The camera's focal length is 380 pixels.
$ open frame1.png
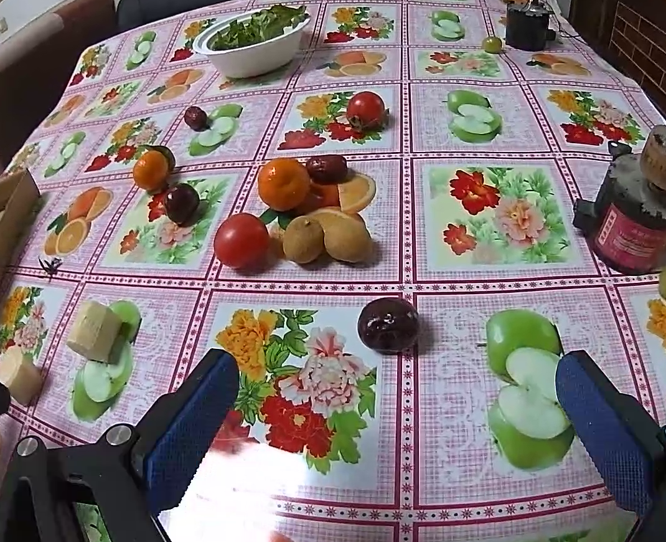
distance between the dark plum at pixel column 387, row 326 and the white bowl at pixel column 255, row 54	34.5 centimeters
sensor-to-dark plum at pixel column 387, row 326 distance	17.4 centimeters
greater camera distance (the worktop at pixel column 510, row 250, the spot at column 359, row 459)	The worktop at pixel column 510, row 250
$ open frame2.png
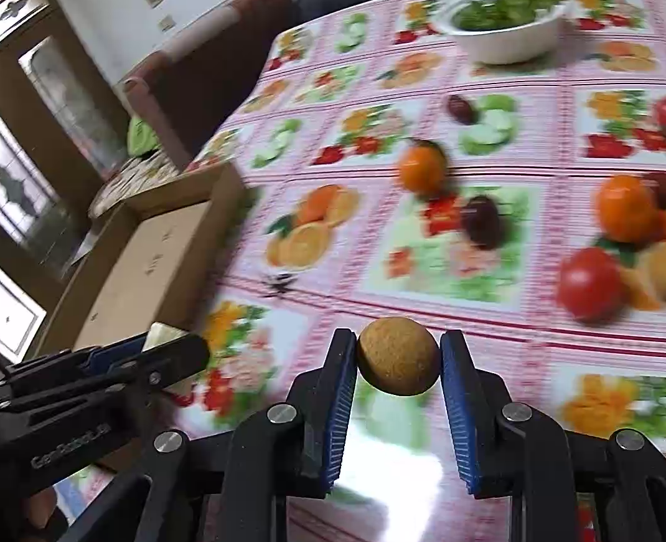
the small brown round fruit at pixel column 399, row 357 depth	10.8 centimeters
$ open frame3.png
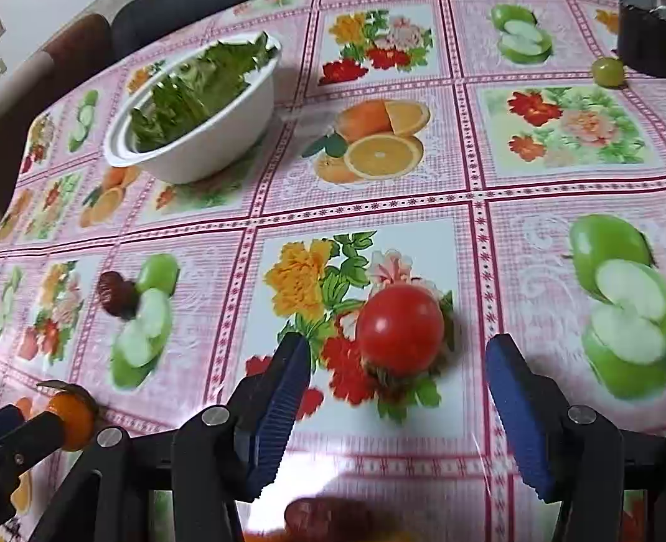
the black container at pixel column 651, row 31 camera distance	15.7 centimeters
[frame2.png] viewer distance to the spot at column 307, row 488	6.9 centimeters
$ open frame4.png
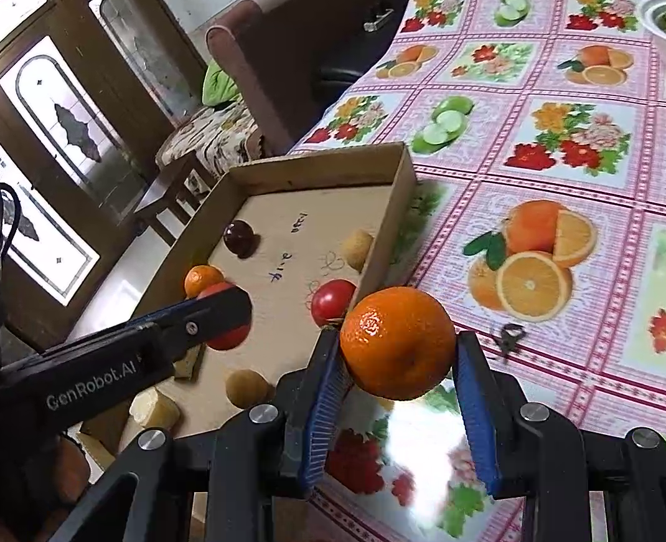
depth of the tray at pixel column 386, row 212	23.7 centimeters
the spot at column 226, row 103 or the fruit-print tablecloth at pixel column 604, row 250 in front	The fruit-print tablecloth at pixel column 604, row 250
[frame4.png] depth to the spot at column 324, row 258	28.5 centimeters
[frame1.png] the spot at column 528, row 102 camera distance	30.3 centimeters
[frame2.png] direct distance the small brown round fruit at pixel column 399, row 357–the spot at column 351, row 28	55.9 centimeters
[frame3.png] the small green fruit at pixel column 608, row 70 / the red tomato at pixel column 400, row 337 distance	23.0 centimeters
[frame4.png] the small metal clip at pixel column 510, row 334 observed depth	18.7 centimeters
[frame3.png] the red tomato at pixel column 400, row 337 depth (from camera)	12.9 centimeters
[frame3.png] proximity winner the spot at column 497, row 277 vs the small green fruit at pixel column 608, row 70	The spot at column 497, row 277
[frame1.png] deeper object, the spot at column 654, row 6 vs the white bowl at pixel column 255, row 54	The spot at column 654, row 6
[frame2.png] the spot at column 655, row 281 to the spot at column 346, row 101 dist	37.4 centimeters
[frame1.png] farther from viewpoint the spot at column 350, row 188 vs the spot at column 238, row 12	The spot at column 238, row 12
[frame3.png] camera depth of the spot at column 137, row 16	114.9 centimeters
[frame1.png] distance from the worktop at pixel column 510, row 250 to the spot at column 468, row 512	15.3 centimeters
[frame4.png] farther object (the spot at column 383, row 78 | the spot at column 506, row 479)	The spot at column 383, row 78
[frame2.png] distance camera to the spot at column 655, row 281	13.5 centimeters
